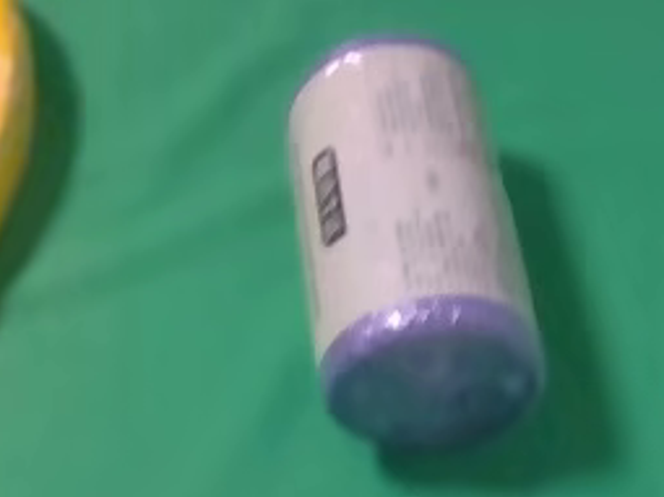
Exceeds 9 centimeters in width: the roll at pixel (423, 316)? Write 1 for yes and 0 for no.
0
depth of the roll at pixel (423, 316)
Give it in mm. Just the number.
416
